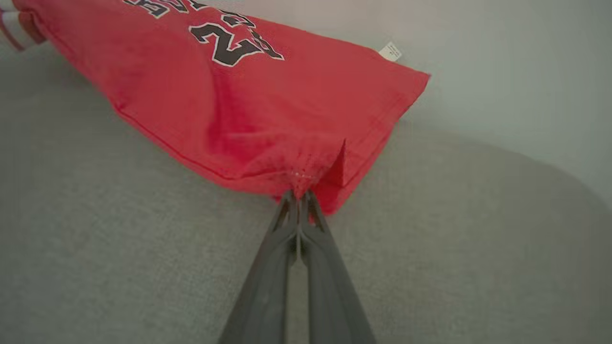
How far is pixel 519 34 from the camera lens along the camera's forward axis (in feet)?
0.853

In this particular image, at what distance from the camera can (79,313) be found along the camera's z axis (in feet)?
0.403

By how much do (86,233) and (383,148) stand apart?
24.3 cm

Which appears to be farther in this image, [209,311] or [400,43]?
[400,43]

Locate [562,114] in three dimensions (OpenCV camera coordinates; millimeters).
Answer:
(365, -79, 311)

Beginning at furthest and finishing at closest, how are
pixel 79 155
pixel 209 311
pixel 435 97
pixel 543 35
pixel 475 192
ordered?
pixel 435 97 > pixel 543 35 > pixel 475 192 > pixel 79 155 > pixel 209 311

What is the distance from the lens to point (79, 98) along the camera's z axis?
0.684 feet

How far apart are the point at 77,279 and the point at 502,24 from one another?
17.76 inches

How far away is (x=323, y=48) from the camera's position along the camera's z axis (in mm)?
273

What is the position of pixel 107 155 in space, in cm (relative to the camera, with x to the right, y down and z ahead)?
(-15.3, -1.2, 17.8)

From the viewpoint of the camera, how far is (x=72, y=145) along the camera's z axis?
7.01 inches

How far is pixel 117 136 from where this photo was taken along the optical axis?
7.45 inches

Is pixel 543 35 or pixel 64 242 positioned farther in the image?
pixel 543 35

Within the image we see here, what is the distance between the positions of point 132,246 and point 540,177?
40.0 centimetres

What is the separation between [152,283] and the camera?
0.136m

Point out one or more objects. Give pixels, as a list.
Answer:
- garment [248,104]

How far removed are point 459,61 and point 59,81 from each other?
0.460 meters

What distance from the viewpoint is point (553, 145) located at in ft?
1.150
